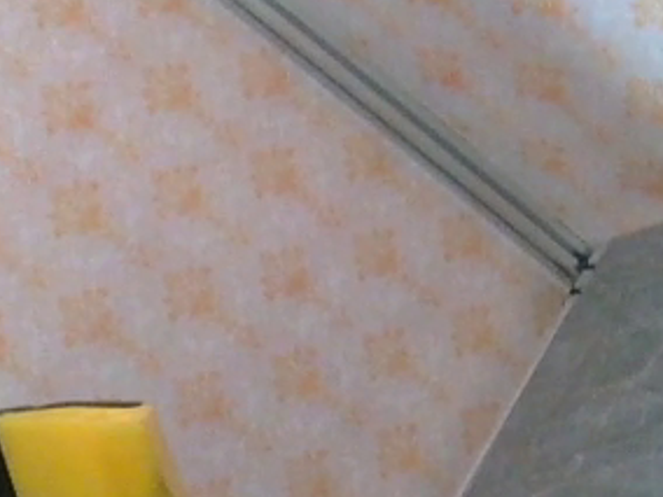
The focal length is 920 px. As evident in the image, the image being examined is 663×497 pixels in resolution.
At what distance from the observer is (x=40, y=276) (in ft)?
2.513

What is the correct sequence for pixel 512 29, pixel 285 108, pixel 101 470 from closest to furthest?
pixel 101 470
pixel 512 29
pixel 285 108

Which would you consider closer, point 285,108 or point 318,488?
point 318,488

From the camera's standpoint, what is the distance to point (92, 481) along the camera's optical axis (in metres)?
0.172

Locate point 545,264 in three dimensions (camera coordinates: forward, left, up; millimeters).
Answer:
(946, -210, -19)

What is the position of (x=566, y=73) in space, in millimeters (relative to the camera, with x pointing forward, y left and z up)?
(764, -181, 135)

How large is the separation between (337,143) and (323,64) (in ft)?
0.242

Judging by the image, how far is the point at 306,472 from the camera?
2.694 feet

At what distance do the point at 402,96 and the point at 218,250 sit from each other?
0.751ft

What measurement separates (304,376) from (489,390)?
19.1 centimetres

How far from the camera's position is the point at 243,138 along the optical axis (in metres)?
0.858

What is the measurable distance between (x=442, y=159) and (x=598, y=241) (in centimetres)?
17.3

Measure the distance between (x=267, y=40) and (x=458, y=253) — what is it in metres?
0.274

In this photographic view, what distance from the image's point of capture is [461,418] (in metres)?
0.887

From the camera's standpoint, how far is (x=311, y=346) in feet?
2.773

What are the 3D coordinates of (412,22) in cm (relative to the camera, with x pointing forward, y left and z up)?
(81.2, -6.5, 18.9)

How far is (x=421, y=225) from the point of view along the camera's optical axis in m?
0.909

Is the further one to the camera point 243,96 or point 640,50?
point 243,96

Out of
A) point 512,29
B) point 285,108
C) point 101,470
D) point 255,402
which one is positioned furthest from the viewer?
point 285,108

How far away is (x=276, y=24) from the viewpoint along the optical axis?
2.851 feet

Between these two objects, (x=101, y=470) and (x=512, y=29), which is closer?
(x=101, y=470)

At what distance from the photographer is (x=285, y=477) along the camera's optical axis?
81.3 centimetres

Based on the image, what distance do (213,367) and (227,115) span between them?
233 millimetres
